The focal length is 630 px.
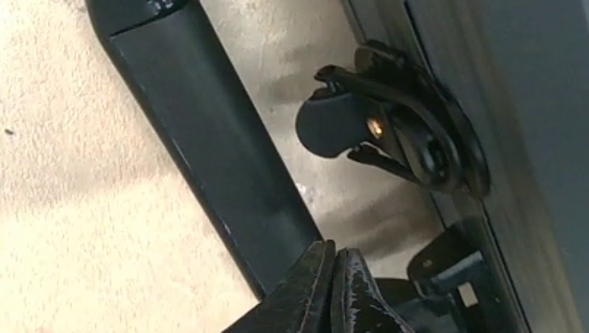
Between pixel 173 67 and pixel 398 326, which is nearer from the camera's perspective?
pixel 398 326

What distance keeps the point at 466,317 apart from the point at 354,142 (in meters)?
0.060

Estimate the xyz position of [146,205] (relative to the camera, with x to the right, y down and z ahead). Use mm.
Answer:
(-41, 11, 186)

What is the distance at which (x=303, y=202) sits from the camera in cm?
17.6

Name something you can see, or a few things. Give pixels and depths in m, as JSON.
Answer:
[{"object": "curved bar handle", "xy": [179, 92], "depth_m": 0.157}, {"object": "small glossy latch", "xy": [390, 124], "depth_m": 0.142}]

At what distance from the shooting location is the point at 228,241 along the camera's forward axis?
0.180 m

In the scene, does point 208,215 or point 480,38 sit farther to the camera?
point 208,215

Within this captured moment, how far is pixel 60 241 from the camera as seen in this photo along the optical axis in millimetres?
184

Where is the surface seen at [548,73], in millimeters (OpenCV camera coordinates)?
(39, -14, 93)

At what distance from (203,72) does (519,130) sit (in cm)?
8.1

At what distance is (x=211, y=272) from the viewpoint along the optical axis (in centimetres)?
19.7

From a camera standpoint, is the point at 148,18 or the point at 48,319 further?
the point at 48,319

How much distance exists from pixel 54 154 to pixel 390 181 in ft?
0.321

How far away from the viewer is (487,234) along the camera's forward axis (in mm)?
149

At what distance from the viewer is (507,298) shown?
0.531ft

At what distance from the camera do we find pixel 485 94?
0.107m

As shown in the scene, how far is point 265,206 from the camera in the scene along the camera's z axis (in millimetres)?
170
